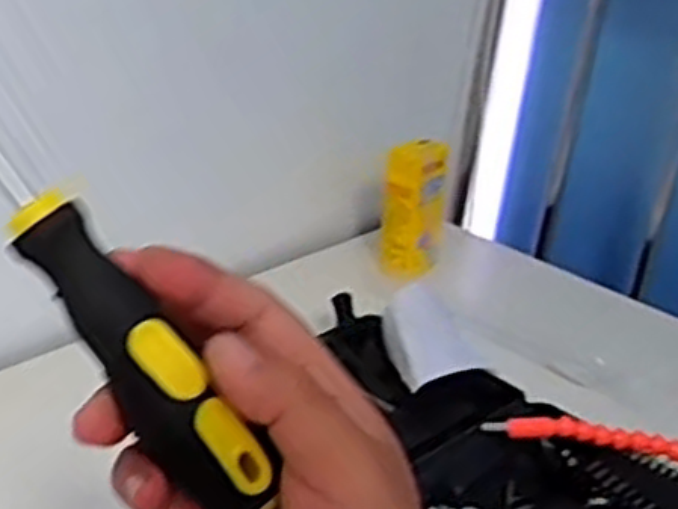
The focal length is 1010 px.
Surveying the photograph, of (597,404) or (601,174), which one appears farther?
(601,174)

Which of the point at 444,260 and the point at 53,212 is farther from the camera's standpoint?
the point at 444,260

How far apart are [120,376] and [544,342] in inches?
28.41

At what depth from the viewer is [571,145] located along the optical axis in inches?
49.39

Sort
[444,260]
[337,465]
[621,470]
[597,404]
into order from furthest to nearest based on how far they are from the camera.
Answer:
[444,260] > [597,404] > [621,470] > [337,465]

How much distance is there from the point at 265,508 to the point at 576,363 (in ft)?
2.218

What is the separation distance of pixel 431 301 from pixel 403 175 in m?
0.162

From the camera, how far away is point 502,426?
2.438ft

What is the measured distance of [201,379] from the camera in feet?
0.885

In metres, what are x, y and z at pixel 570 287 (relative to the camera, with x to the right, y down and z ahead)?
(0.238, 0.034, 1.044)

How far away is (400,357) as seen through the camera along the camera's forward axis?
84.4 centimetres

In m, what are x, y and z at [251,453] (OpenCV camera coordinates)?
(-0.024, 0.055, 0.276)

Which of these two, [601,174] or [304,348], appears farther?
[601,174]

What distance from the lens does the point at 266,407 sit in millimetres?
264

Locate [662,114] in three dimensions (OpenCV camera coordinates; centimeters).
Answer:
(37.8, -16.4, 119.3)

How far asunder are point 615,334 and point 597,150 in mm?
367

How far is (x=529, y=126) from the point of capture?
130.2 cm

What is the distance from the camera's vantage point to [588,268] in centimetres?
133.1

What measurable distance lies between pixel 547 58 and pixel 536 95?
0.049 meters

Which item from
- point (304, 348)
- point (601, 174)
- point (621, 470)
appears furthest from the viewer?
point (601, 174)

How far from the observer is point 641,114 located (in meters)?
1.212

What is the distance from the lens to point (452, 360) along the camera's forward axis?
0.836 meters

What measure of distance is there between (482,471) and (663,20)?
614 millimetres
